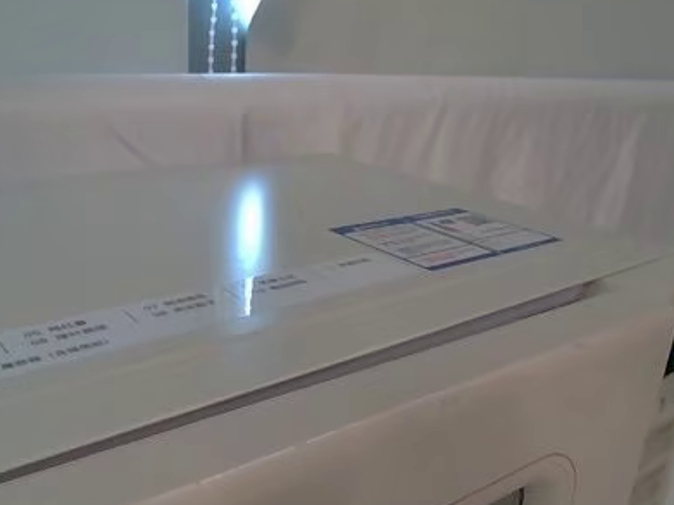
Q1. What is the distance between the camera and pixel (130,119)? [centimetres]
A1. That's 46.8 centimeters.

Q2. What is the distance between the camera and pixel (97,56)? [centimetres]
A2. That's 67.3 centimeters.

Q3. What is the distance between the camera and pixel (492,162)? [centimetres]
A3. That's 68.6 centimeters.

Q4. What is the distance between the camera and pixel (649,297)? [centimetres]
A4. That's 27.0 centimeters.

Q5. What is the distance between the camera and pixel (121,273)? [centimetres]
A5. That's 25.6 centimeters.

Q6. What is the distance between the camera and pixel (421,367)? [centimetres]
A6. That's 19.8 centimeters.

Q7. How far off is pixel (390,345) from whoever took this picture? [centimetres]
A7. It's roughly 20.9 centimeters from the lens.

